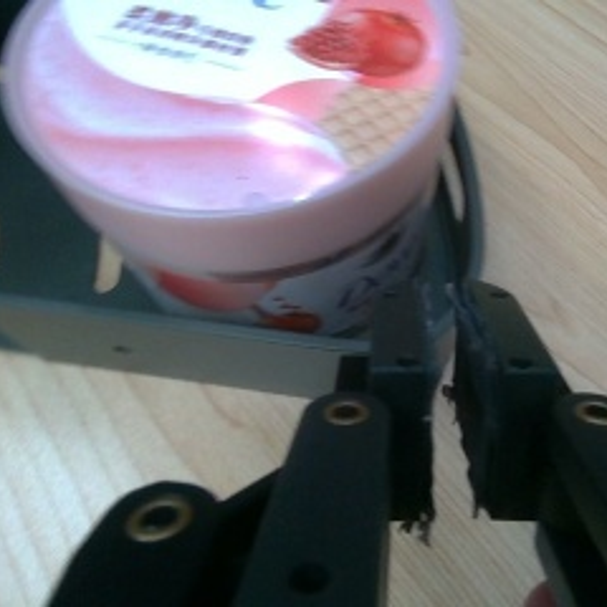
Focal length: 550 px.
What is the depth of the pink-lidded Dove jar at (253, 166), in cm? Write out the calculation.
True span ≈ 7.8 cm
Endpoints: (44, 166), (436, 166)
Span in the image = 436 - 44 = 392 px
Depth = focal length · true span / span in the image = 550 · 7.8 / 392 = 10.9 cm
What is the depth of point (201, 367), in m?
0.146
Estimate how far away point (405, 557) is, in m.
0.140
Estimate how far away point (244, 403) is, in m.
0.156
